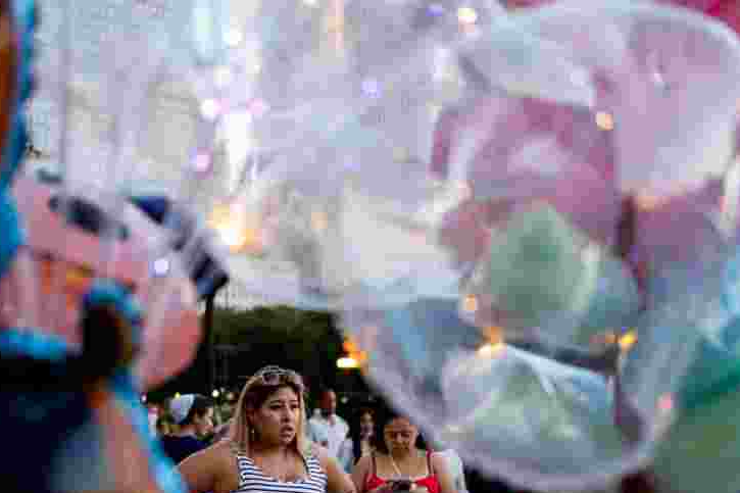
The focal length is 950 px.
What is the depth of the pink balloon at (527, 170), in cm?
112.9
